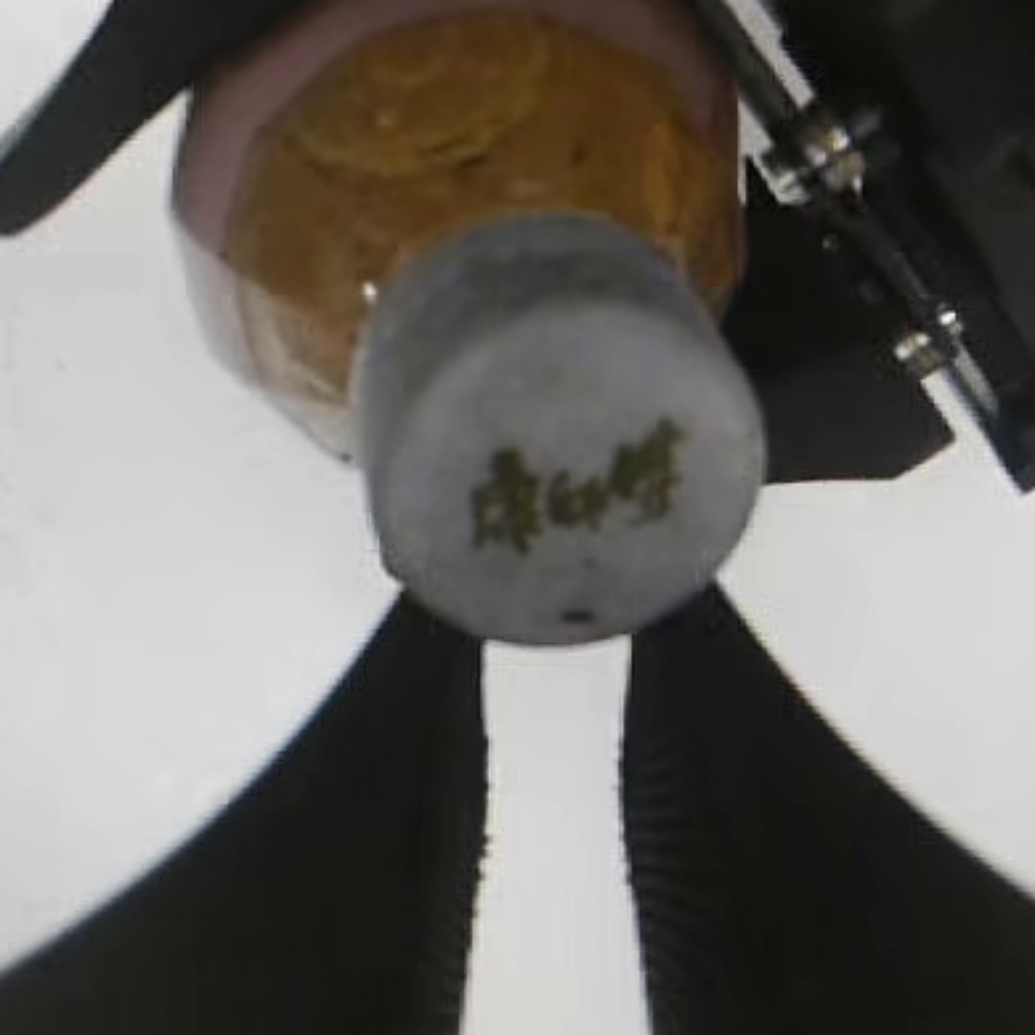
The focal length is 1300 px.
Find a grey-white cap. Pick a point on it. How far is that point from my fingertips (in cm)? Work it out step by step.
Where the fingertips would meet: pixel (563, 646), depth ≈ 12.1 cm
Grey-white cap: pixel (558, 463), depth ≈ 8.9 cm
Ahead = object depth - fingertip depth = 8.9 - 12.1 = -3.2 cm
Right of the fingertips ≈ 0.0 cm
Down from the fingertips ≈ -1.9 cm
Total distance = sqrt(ahead^2 + right^2 + down^2) = sqrt((-3.2)^2 + 0.0^2 + (-1.9)^2) = 3.7 cm
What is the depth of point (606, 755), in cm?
40.2
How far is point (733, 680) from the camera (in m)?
0.092
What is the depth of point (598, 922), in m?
0.435
